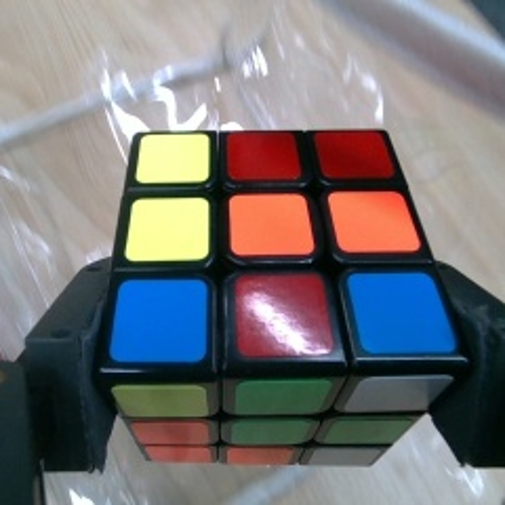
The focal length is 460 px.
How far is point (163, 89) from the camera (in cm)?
29.7
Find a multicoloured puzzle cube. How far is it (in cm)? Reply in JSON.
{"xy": [280, 348], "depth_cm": 7.1}
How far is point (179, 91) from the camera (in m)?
0.299
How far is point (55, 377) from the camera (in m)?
0.066
